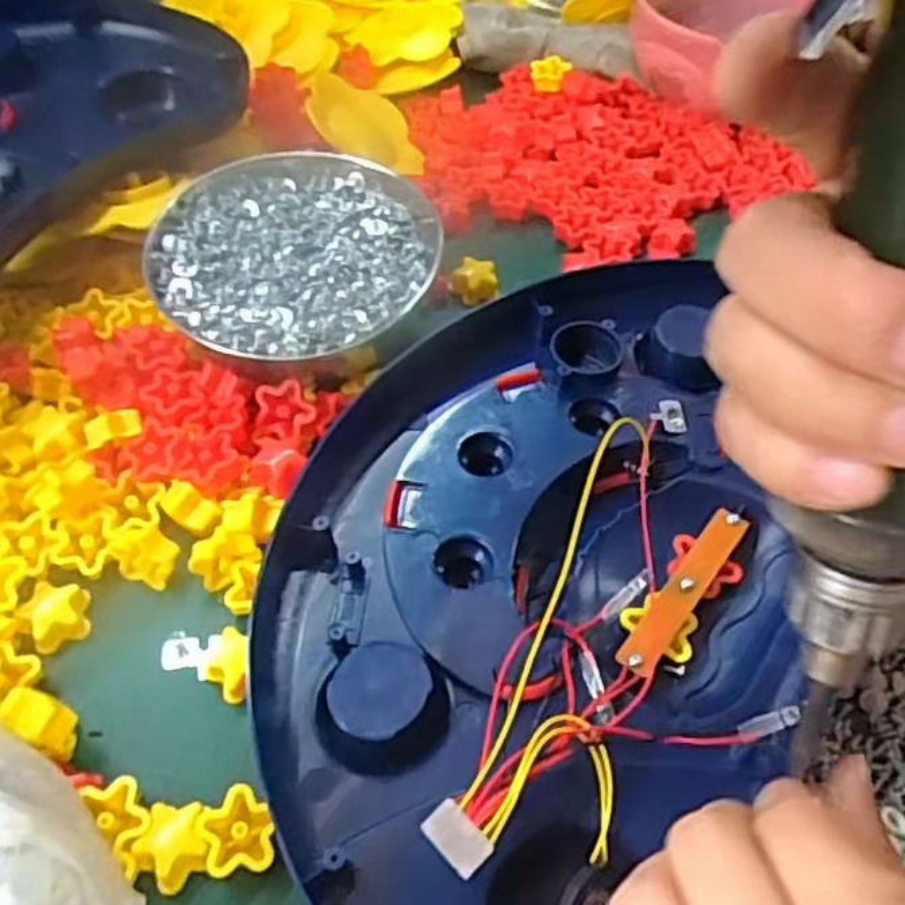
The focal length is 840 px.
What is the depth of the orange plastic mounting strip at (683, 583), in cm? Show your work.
Edges: (726, 509), (637, 676)
True span ~ 6.9 cm
Span in the image = sqrt((726 - 637)**2 + (676 - 509)**2) = 189 px
Distance = focal length * true span / span in the image = 840 * 6.9 / 189 = 30.7 cm
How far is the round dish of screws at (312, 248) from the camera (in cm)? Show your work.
Edges: (142, 261), (440, 261)
True span ~ 13.6 cm
Span in the image = 440 - 142 = 298 px
Distance = focal length * true span / span in the image = 840 * 13.6 / 298 = 38.3 cm
